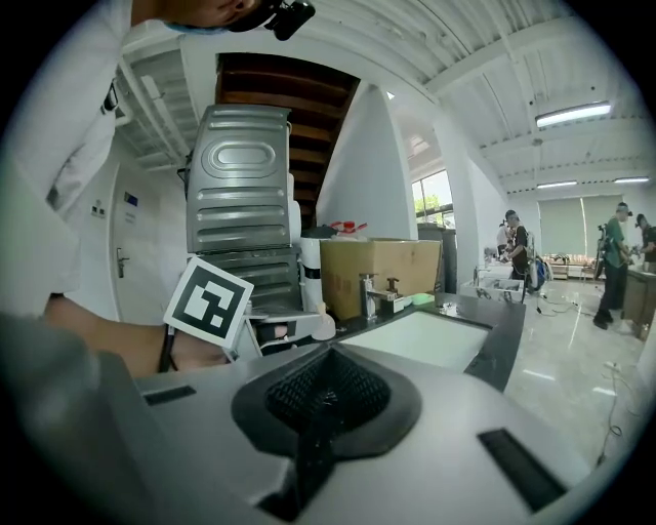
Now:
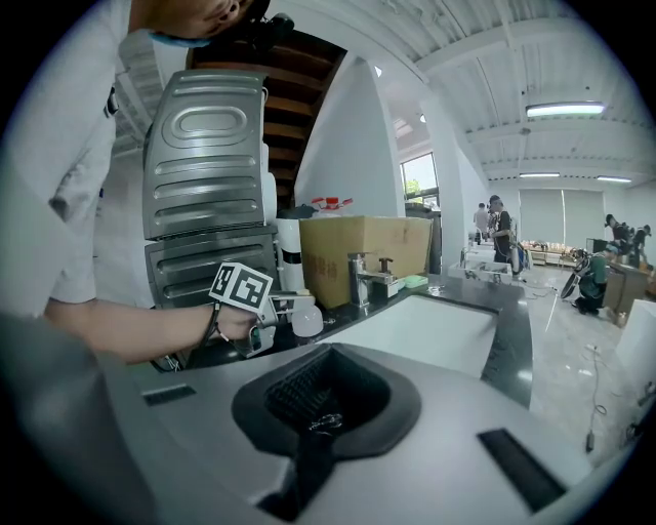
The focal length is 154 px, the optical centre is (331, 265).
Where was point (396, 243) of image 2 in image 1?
[404, 264]
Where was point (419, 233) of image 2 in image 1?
[427, 254]
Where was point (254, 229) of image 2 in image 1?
[281, 249]
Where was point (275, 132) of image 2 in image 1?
[297, 157]
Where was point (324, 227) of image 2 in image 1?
[340, 249]
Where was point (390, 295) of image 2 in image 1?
[395, 311]
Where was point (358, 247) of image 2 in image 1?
[368, 268]
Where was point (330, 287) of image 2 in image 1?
[345, 301]
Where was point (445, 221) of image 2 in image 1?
[460, 239]
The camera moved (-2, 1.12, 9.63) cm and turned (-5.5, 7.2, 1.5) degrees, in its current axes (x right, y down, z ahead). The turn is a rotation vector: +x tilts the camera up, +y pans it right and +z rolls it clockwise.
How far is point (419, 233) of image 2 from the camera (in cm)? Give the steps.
Same point in image 1: (427, 254)
Lens distortion: too large to triangulate
Estimated depth ≈ 69.4 cm
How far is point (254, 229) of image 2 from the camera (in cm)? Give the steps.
Same point in image 1: (281, 249)
Lens distortion: small
With the camera's turn undone = (281, 249) rotated by (5.5, -7.2, -1.5) degrees = (257, 234)
Shift in y = 234 − 229 = 5 px, too small to triangulate
Estimated depth ≈ 56.3 cm
